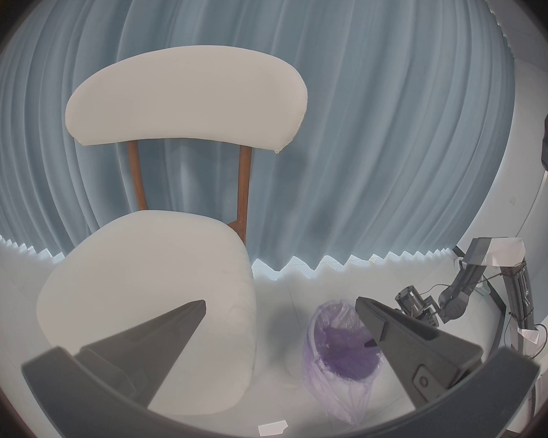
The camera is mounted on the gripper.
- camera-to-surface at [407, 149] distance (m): 0.512
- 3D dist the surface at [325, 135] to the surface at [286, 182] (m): 0.211
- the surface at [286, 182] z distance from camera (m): 0.544
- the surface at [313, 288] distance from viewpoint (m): 0.748
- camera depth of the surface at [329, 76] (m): 0.325
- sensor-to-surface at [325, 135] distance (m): 0.496
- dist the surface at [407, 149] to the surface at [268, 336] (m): 0.929
